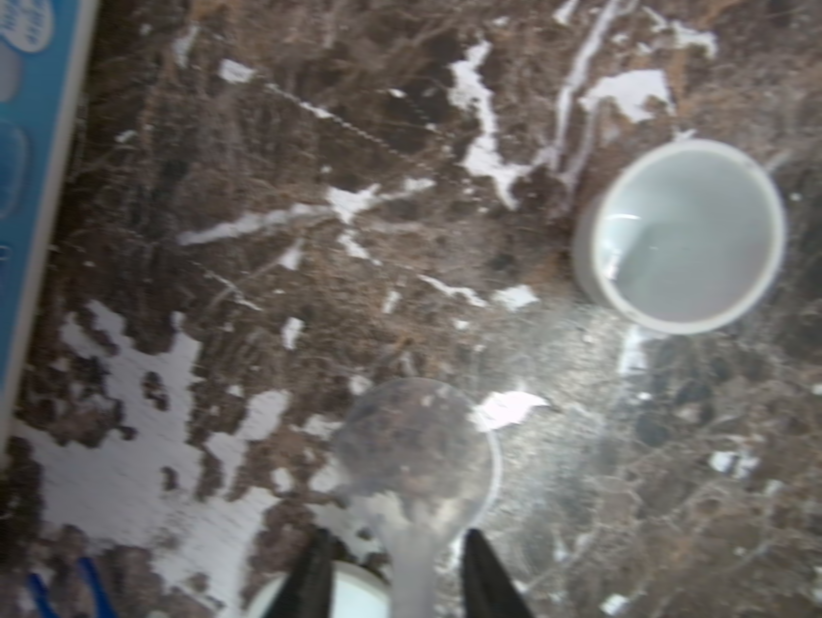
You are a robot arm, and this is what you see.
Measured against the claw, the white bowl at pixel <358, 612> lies left.
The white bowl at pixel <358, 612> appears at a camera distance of 5 inches.
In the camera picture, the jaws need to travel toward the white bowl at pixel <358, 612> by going down.
